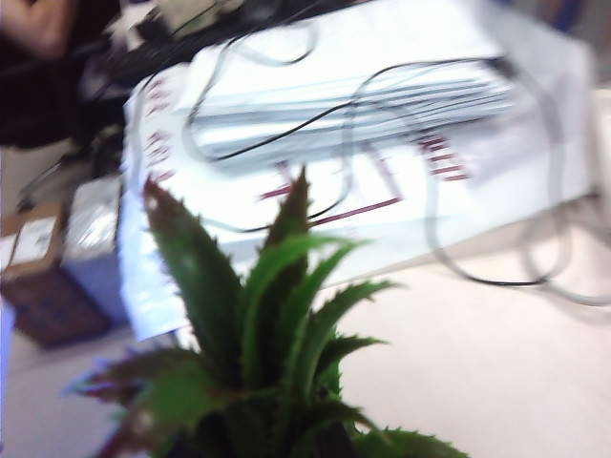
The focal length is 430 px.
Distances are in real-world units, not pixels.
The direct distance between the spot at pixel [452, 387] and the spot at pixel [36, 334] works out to 120.3 cm.
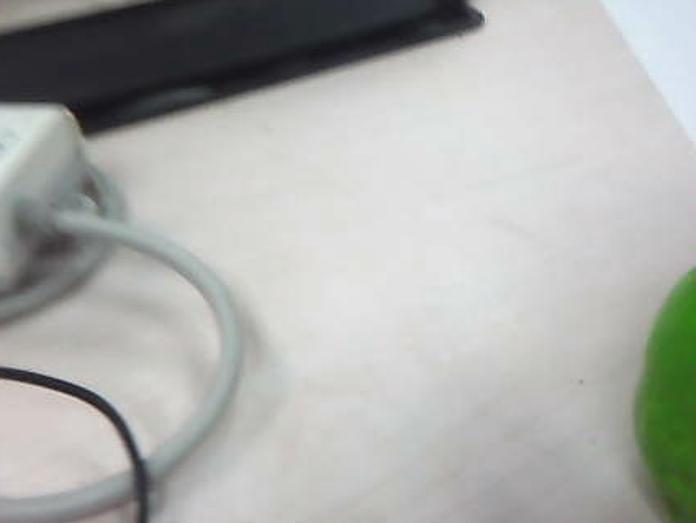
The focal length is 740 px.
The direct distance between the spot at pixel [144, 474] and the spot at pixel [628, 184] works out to 19.6 cm.
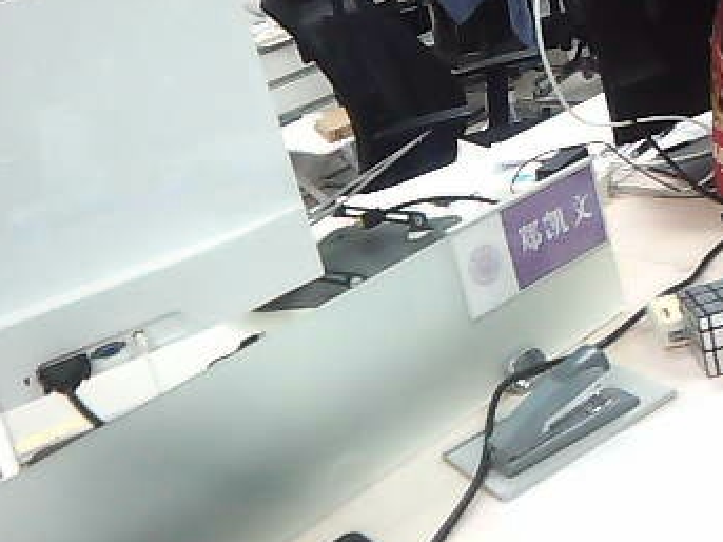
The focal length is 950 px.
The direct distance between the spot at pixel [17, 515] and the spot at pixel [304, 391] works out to 22.8 cm.
